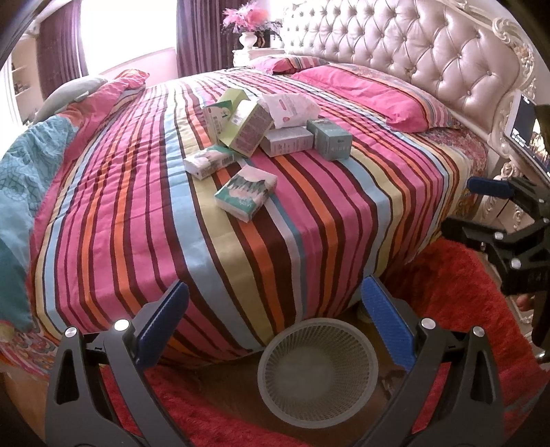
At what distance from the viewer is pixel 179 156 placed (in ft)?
1.167

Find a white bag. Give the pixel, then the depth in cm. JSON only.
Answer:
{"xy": [292, 109], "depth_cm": 34.5}

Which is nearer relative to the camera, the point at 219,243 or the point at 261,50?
the point at 219,243

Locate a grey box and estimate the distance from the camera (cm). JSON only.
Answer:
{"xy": [287, 141], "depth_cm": 33.5}

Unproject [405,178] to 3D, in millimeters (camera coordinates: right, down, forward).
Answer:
(243, -84, 332)

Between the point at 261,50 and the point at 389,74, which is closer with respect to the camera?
the point at 389,74

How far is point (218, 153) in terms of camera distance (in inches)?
12.36

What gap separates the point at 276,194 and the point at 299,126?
0.564ft

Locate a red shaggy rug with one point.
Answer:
(457,285)

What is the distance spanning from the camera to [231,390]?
0.477 metres

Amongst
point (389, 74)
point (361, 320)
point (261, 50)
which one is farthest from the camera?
point (261, 50)

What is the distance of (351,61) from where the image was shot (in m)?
0.899

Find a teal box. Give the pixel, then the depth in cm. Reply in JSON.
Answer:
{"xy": [329, 138], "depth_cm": 31.0}

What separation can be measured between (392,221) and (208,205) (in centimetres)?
28.9

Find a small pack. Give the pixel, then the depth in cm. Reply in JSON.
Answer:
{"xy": [209, 162], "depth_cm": 29.6}

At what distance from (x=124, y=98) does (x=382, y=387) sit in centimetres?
159.0

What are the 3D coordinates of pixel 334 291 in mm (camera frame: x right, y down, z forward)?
(110, 122, 363)

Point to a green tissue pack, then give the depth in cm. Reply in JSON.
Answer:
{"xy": [246, 192], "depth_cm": 25.1}

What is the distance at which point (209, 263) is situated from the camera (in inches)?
8.90

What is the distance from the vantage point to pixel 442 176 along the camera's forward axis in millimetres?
354

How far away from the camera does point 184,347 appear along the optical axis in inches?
11.01

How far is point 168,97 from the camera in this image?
722 mm

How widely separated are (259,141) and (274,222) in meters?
0.159
